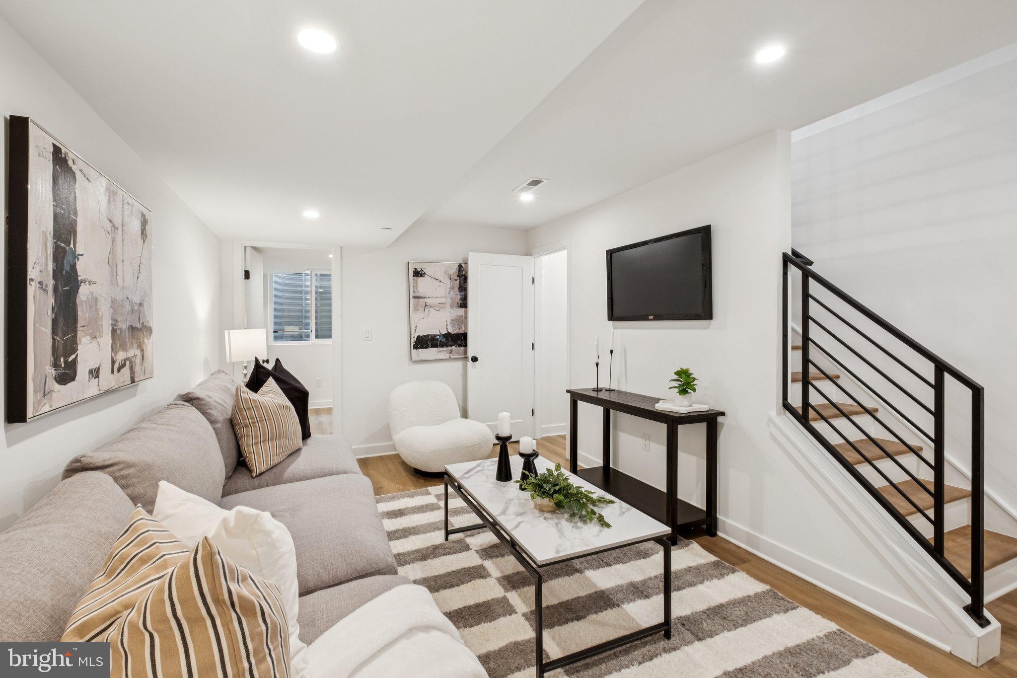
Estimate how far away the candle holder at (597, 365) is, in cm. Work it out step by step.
Edge pixels: (597, 360), (593, 391)
Physical size ≈ 25.8 cm
Apparent size = √((597 − 593)² + (391 − 360)²) = 31 px
Focal length ≈ 420 px
Depth = focal length × physical size / apparent size = 420 × 25.8 / 31 = 349.5 cm
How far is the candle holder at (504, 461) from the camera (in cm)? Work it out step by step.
Edge pixels: (503, 436), (504, 481)
Physical size ≈ 24.4 cm
Apparent size = √((504 − 503)² + (481 − 436)²) = 45 px
Depth = focal length × physical size / apparent size = 420 × 24.4 / 45 = 227.7 cm
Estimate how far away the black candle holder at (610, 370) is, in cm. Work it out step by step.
Edge pixels: (613, 349), (609, 391)
Physical size ≈ 33.8 cm
Apparent size = √((613 − 609)² + (391 − 349)²) = 42 px
Depth = focal length × physical size / apparent size = 420 × 33.8 / 42 = 338.0 cm
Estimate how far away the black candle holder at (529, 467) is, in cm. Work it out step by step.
Edge pixels: (523, 444), (523, 490)
Physical size ≈ 23.6 cm
Apparent size = 490 − 444 = 46 px
Depth = focal length × physical size / apparent size = 420 × 23.6 / 46 = 215.5 cm
